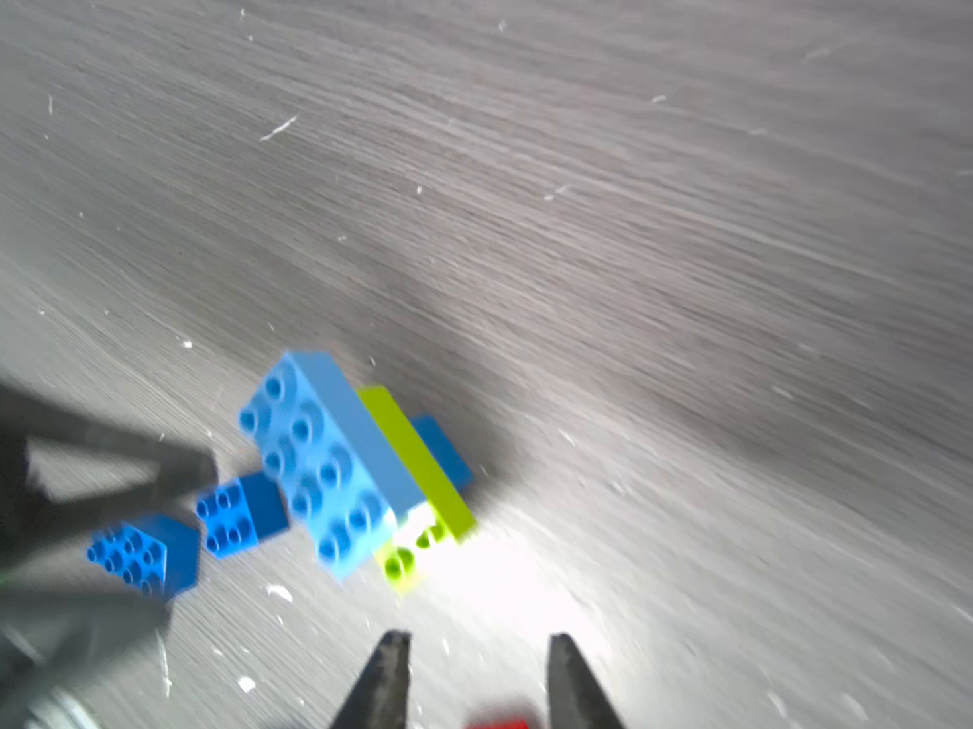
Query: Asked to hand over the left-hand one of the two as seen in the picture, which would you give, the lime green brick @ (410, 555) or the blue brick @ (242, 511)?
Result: the blue brick
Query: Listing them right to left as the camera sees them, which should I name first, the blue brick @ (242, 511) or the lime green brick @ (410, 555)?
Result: the lime green brick
